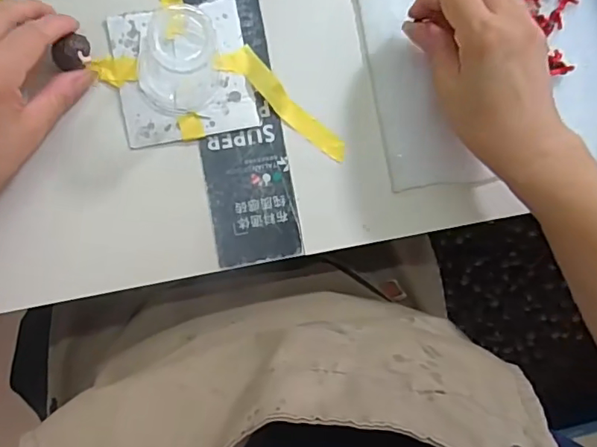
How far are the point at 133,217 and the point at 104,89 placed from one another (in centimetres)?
8.9

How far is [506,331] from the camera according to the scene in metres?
1.072

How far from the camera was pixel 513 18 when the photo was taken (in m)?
0.313

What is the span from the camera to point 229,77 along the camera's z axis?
13.98 inches

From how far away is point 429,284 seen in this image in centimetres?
54.4

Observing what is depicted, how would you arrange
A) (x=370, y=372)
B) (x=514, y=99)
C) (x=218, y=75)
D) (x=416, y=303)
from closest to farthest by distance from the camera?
(x=370, y=372)
(x=514, y=99)
(x=218, y=75)
(x=416, y=303)

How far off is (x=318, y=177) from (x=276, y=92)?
0.219 ft

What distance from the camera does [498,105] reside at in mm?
322

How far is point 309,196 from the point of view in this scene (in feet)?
1.223

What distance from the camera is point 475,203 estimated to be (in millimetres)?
401

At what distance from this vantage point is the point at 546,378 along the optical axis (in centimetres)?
107.6

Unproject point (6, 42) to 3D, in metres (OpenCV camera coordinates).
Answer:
(-0.163, -0.101, 0.273)

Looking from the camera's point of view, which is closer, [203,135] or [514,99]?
[514,99]

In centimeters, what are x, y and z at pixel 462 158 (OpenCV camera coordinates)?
(11.4, -4.6, 38.3)

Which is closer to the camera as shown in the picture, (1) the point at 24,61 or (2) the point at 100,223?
(1) the point at 24,61

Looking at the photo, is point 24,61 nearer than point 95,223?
Yes

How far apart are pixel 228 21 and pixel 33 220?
0.190 meters

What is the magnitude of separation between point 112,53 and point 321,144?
15.7 cm

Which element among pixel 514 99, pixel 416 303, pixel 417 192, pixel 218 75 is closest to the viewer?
pixel 514 99

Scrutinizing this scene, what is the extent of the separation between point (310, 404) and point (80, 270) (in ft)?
0.640

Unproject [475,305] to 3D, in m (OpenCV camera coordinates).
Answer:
(0.336, 0.156, 1.064)

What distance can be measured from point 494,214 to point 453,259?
2.164 feet

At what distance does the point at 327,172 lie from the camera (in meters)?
0.375
